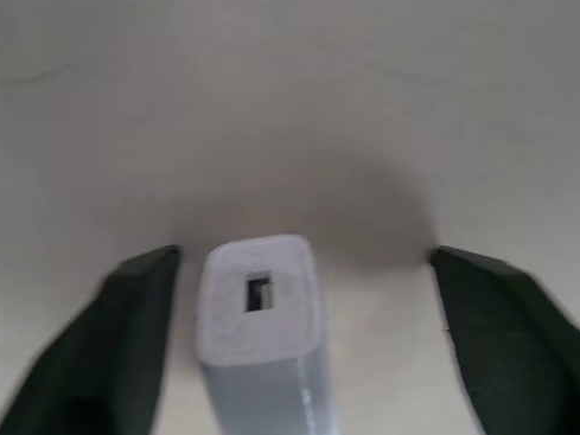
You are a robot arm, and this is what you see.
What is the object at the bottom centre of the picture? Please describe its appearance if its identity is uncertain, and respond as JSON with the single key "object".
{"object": "white block with rounded corners and a small dark rectangular slot"}
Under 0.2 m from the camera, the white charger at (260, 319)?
Yes.
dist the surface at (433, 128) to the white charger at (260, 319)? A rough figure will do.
0.05 m.
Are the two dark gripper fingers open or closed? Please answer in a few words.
They are open.
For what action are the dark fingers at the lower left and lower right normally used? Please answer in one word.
Grasping
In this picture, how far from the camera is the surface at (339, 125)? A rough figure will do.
0.09 m.
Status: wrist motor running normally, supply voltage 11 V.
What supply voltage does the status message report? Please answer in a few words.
11 V
